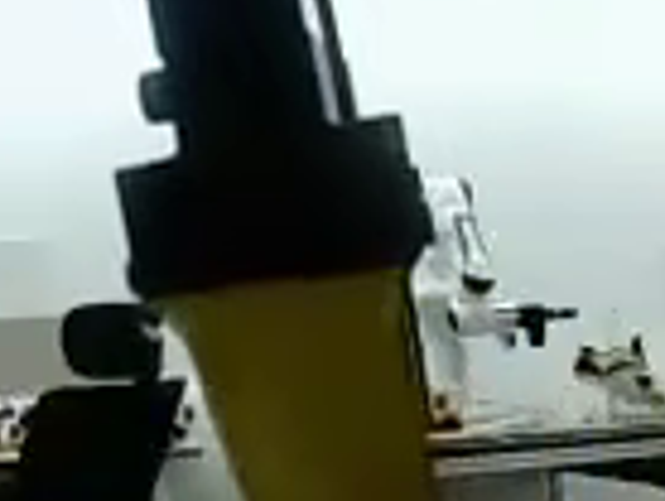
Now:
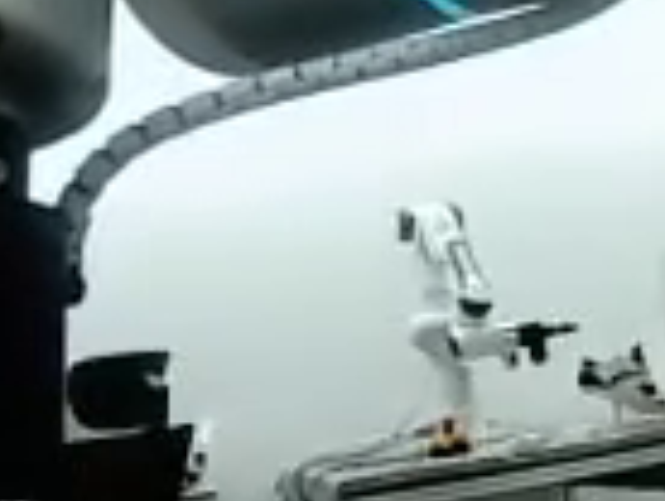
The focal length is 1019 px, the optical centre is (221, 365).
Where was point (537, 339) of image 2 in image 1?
[536, 322]
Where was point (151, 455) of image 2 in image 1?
[142, 412]
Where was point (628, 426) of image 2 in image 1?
[621, 417]
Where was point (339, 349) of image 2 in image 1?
hidden
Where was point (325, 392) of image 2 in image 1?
hidden
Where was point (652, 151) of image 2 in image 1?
out of view
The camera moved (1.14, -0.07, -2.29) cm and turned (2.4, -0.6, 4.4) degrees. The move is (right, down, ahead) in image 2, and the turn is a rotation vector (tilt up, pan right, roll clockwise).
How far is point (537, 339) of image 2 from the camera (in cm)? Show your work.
In image 1: (536, 322)
Lens distortion: too large to triangulate
Depth by eye ≈ 262.0 cm
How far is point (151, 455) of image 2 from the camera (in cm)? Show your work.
In image 1: (142, 412)
Lens distortion: small
Without the rotation = (142, 412) rotated by (-2.4, 0.6, -4.4) degrees = (158, 460)
Parallax in x = 158 - 151 = 7 px, too small to triangulate
Depth by eye ≈ 199.6 cm
